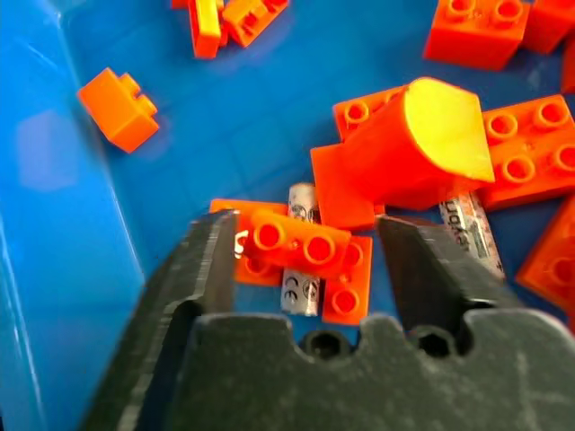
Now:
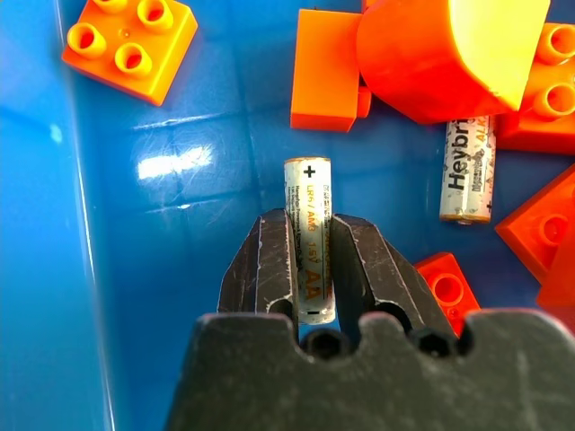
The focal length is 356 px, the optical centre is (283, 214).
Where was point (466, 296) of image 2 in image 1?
hidden
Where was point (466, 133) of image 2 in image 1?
[456, 212]
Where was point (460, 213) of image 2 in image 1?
hidden
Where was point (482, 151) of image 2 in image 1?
[474, 223]
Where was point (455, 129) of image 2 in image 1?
[446, 210]
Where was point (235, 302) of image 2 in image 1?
on the gripper
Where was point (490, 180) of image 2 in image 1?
[491, 245]
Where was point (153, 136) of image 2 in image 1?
hidden
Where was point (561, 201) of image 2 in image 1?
[559, 244]
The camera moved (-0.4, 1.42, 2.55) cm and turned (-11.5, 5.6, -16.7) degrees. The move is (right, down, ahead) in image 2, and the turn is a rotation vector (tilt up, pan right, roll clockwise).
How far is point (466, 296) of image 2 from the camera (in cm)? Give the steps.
Match in image 1: hidden, so can't triangulate
Estimated depth ~ 10.1 cm
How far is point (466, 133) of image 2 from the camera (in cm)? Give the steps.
Match in image 1: (456, 212)
Lens distortion: small
Corrected for the turn = (456, 212) rotated by (11.5, -5.6, 16.7) degrees = (420, 186)
Parallax in y = 186 - 133 = 53 px
Pixels from centre = 186 - 214 = -28 px
Depth = (focal length * move down - pixels from centre * move ahead) / parallax = (356 * 1.42 - (-28) * 2.55) / 53 = (505.52 - (-71.4)) / 53 = 576.92 / 53 = 10.9 cm
